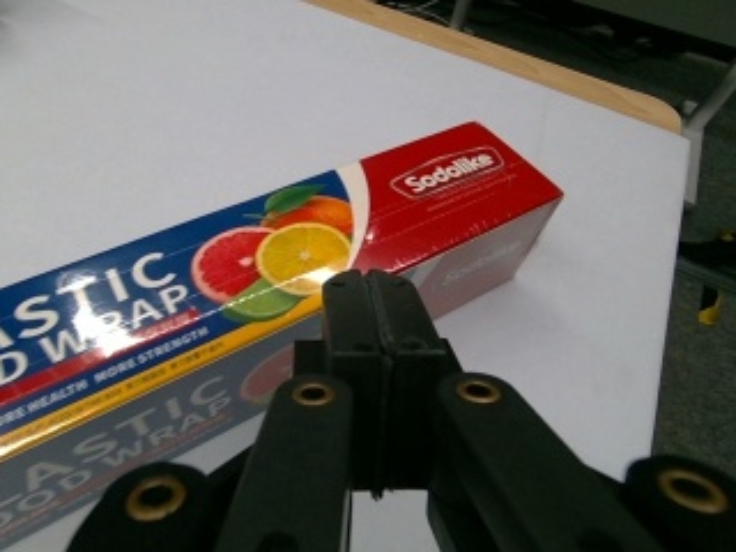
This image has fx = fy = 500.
Straight-line distance, the surface at (442,353) to the surface at (19,362): 4.5 in.
The depth of the surface at (681,74) is 69.2 in.
The range from the camera to the surface at (148,392) is 5.1 in.
The surface at (320,212) sits 6.9 in from the camera.
Along the camera's viewing axis, the surface at (205,458) is 6.8 in out.
